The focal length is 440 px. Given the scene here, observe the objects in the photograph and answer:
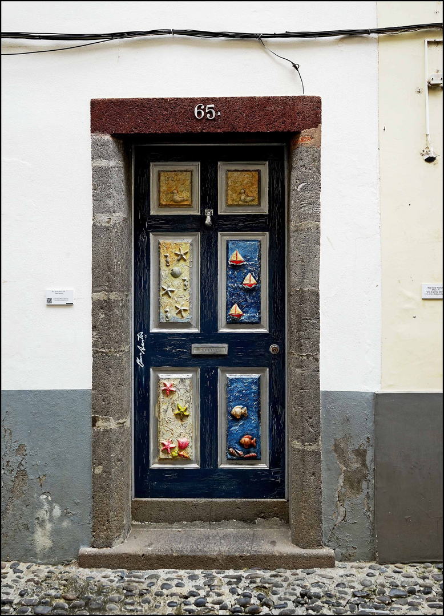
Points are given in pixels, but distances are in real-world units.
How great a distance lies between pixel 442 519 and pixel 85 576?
2323 millimetres

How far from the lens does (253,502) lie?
3139mm

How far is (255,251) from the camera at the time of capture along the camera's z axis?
3.16 metres

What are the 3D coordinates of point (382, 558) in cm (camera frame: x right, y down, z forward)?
(105, 164, 290)

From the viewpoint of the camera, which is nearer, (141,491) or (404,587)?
(404,587)

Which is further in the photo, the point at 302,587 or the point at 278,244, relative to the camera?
the point at 278,244

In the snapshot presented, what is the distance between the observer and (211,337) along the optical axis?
317cm

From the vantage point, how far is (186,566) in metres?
2.86

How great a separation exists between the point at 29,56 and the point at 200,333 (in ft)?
7.13

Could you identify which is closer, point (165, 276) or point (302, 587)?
point (302, 587)

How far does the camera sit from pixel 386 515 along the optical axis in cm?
290

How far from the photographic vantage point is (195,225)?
10.4ft

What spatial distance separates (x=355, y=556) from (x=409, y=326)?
155cm

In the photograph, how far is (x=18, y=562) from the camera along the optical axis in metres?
2.95

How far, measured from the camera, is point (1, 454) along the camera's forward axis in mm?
2969

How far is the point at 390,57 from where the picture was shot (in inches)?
113

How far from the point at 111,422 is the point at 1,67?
2464 mm

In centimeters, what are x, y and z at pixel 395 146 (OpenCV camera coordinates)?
(112, -105, 288)

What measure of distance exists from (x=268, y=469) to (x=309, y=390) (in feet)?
2.32

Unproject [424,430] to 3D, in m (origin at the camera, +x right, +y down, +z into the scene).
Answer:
(1.33, 0.80, 2.90)

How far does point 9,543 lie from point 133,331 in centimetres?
162
